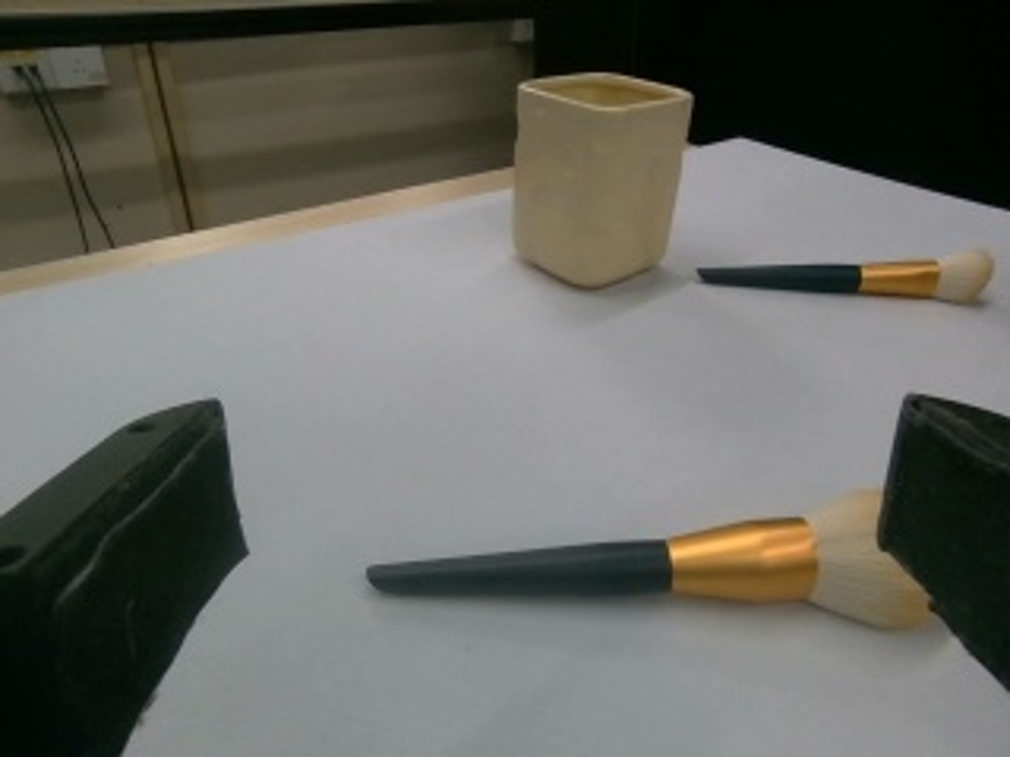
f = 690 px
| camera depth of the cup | 37.3 cm |
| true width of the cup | 9.5 cm |
